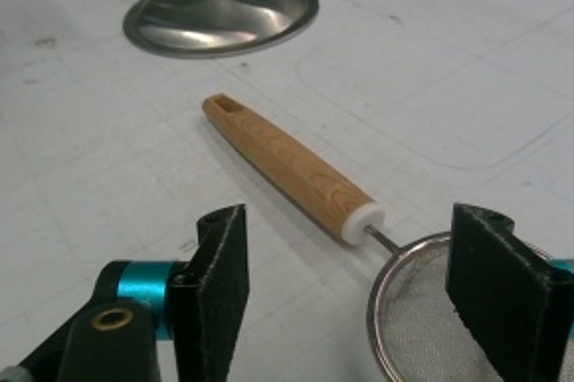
From the camera's view, relative to the handle, the strainer is on the right.
Vertical direction of the strainer from the handle in the frame: down
